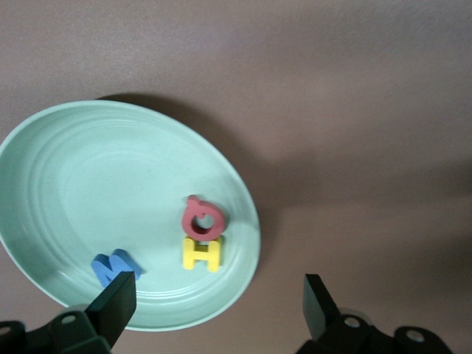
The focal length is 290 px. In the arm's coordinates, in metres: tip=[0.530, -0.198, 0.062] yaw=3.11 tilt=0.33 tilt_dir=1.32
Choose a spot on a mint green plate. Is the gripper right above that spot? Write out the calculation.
Mint green plate: pixel (110, 184)
Spot straight below the gripper: (230, 228)
Offset right in the image ≈ -0.092 m
Offset up in the image ≈ 0.034 m
Image right, in the arm's axes = (cos(yaw), sin(yaw)) = (cos(3.11), sin(3.11)) = (-1.000, 0.032)
Image up, in the arm's axes = (-sin(yaw), cos(yaw)) = (-0.032, -1.000)
Move = offset right · image right + offset up · image up = -0.092 · (-1.000, 0.032) + 0.034 · (-0.032, -1.000) = (0.091, -0.037) m
Goal = tip + move = (0.530, -0.198) + (0.091, -0.037) = (0.621, -0.235) m
Distance to move = √(0.091² + (-0.037)²) = 0.098 m
Lined up (within 0.02 m)? 0.098 ≥ 0.02, so no
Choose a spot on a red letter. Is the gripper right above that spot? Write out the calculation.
Red letter: pixel (200, 217)
Spot straight below the gripper: (230, 228)
Offset right in the image ≈ -0.022 m
Offset up in the image ≈ 0.010 m
Image right, in the arm's axes = (cos(yaw), sin(yaw)) = (cos(3.11), sin(3.11)) = (-1.000, 0.032)
Image up, in the arm's axes = (-sin(yaw), cos(yaw)) = (-0.032, -1.000)
Move = offset right · image right + offset up · image up = -0.022 · (-1.000, 0.032) + 0.010 · (-0.032, -1.000) = (0.022, -0.011) m
Goal = tip + move = (0.530, -0.198) + (0.022, -0.011) = (0.552, -0.209) m
Distance to move = √(0.022² + (-0.011)²) = 0.025 m
Lined up (within 0.02 m)? 0.025 ≥ 0.02, so no
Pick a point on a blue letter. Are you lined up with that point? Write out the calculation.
Blue letter: pixel (114, 266)
Spot straight below the gripper: (230, 228)
Offset right in the image ≈ -0.101 m
Offset up in the image ≈ -0.040 m
Image right, in the arm's axes = (cos(yaw), sin(yaw)) = (cos(3.11), sin(3.11)) = (-1.000, 0.032)
Image up, in the arm's axes = (-sin(yaw), cos(yaw)) = (-0.032, -1.000)
Move = offset right · image right + offset up · image up = -0.101 · (-1.000, 0.032) + (-0.040) · (-0.032, -1.000) = (0.102, 0.037) m
Goal = tip + move = (0.530, -0.198) + (0.102, 0.037) = (0.632, -0.161) m
Distance to move = √(0.102² + 0.037²) = 0.109 m
Lined up (within 0.02 m)? 0.109 ≥ 0.02, so no
